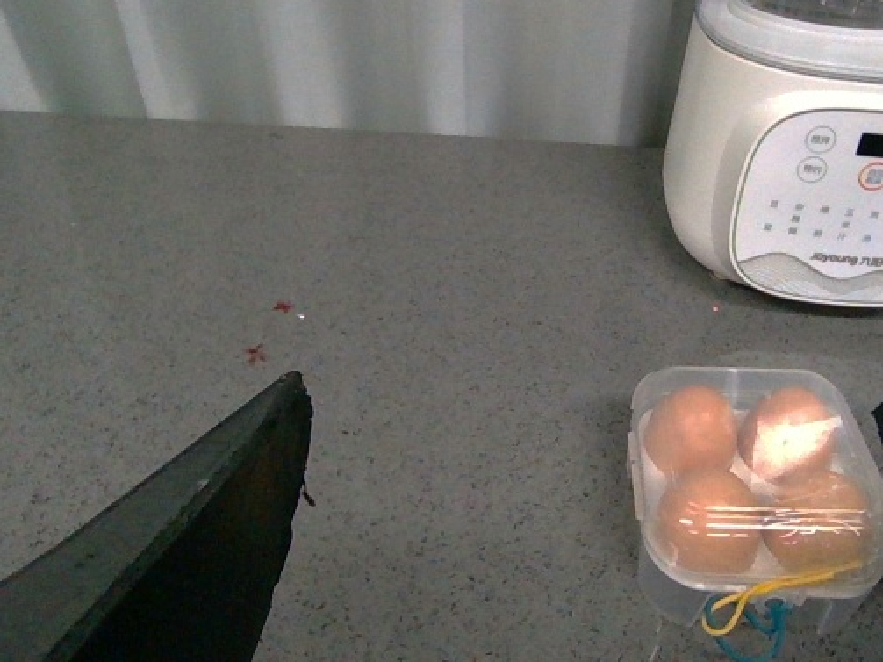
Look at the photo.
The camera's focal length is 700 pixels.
To center the egg at <692, 425> on the gripper's axis, what sideways and vertical motion is required in cm? No need to be exact. Write numbers in words. six centimetres right, then sixteen centimetres down
What about the white blender, within 10 centimetres of the jaw tips? Return a boolean. false
Sideways and up-down adjustment to point the claw at the box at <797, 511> in cm? No need to be exact. Write numbers in words. ten centimetres right, then sixteen centimetres down
How far does the hand need to go straight ahead to be even with the box in cm? No need to be exact. Write numbers in words. eleven centimetres
What forward distance along the gripper's pointing direction separates the fingertips from the egg at <692, 425> in cm? No need to be exact. Write numbers in words. sixteen centimetres
